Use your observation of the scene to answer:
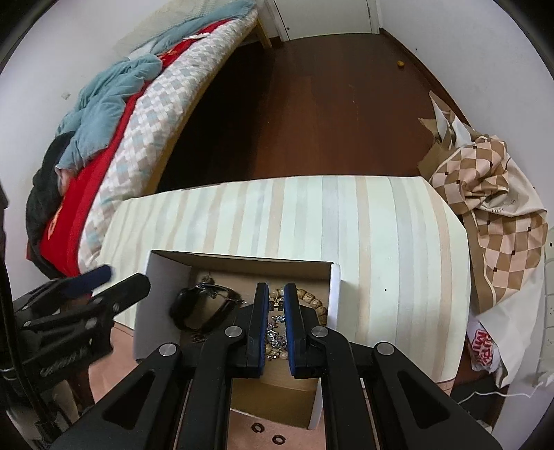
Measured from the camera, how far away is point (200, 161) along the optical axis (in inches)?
37.84

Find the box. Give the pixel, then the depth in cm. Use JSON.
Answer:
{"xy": [163, 284], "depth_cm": 19.6}

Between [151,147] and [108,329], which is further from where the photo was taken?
[151,147]

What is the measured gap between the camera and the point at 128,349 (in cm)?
23.4

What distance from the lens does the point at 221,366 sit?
2.22 inches

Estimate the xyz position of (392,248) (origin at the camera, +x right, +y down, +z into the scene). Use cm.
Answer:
(11.0, 1.2, 17.9)

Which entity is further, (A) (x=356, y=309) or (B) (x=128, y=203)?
(B) (x=128, y=203)

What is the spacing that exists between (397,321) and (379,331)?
0.063 ft

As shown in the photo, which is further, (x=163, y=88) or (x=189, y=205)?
(x=163, y=88)

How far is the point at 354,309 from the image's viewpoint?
0.175 meters

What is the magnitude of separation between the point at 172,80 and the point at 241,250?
2.189 ft

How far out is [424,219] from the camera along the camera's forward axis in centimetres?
17.2

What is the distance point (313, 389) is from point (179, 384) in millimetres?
156

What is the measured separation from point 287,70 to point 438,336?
1516mm

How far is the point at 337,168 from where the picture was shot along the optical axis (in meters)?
0.737

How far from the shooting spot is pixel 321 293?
0.186 metres

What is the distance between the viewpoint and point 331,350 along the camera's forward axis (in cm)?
6.4

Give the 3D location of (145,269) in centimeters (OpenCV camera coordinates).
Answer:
(-12.6, 3.3, 17.7)

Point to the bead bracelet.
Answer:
[313,301]
